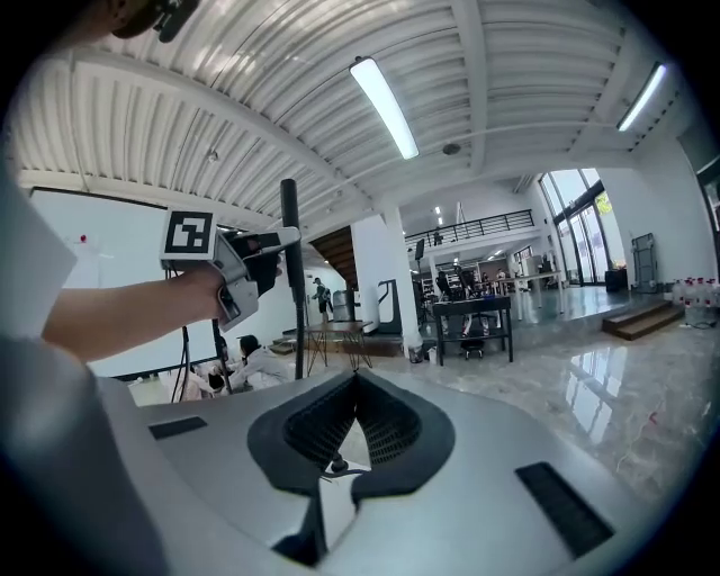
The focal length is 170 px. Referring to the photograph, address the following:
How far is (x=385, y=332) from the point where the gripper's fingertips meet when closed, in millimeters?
3429

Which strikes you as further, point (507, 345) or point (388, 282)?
point (388, 282)

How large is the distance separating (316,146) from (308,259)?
356.8 centimetres

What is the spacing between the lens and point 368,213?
3.148 metres

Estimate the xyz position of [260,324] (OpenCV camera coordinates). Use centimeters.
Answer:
(-248.5, 104.4, 409.7)

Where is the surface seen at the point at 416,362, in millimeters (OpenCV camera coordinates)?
(944, 1194, 2397)

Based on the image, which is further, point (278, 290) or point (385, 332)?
point (278, 290)

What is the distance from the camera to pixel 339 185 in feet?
7.229

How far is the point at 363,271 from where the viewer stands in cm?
351.3

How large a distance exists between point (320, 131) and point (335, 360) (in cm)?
349.3

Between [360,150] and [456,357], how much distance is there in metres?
3.220

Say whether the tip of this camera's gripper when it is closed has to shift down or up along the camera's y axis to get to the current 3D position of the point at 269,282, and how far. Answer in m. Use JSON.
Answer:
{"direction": "up", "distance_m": 0.056}

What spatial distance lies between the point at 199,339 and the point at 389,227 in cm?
295.3

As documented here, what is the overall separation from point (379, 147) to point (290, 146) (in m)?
1.111

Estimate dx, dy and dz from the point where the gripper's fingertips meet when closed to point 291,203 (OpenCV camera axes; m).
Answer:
(-0.100, -0.192, 0.157)

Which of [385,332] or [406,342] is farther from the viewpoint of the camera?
[385,332]

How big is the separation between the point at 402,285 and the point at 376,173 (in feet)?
6.051

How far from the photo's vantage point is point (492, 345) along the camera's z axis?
6.978 ft

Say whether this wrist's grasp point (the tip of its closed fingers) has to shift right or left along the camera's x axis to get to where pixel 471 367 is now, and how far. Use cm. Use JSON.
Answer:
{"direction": "right", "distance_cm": 153.0}

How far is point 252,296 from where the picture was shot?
0.707ft

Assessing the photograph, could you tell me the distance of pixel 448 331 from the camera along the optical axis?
251.1cm

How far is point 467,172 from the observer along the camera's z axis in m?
2.159

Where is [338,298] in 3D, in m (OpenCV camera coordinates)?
(-0.482, 0.391, 4.781)

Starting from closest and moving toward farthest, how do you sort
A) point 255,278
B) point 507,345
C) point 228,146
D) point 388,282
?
point 255,278 → point 228,146 → point 507,345 → point 388,282

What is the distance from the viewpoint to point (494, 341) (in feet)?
6.956

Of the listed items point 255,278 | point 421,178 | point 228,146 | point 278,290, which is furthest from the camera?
point 278,290

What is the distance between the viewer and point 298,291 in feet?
0.922
